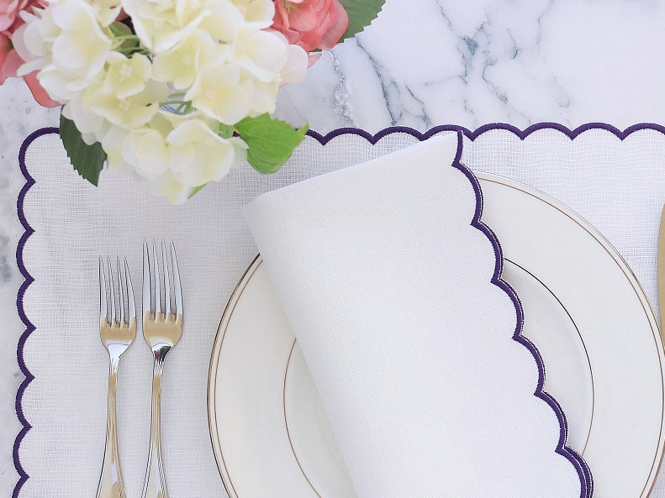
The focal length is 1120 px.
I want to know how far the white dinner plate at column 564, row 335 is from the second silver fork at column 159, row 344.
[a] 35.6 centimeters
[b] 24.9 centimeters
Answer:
[b] 24.9 centimeters
